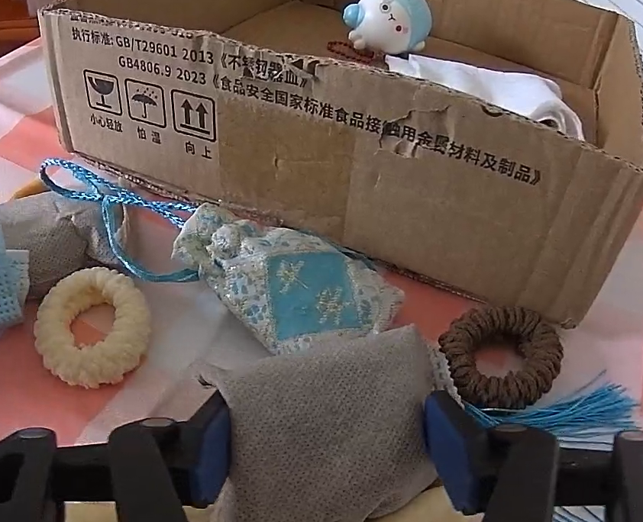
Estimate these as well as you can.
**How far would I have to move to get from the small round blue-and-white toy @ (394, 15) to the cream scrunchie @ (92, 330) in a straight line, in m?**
I'd say 0.242 metres.

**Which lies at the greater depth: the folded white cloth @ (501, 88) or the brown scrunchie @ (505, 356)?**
The folded white cloth sits farther back.

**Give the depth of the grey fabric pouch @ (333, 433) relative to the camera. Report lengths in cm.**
The depth is 14.2 centimetres.

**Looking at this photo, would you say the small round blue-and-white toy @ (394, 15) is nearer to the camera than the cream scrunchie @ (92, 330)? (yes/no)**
no

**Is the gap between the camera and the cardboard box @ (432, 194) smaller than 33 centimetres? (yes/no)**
yes

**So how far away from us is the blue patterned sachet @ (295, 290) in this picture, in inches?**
Close to 7.2 inches.

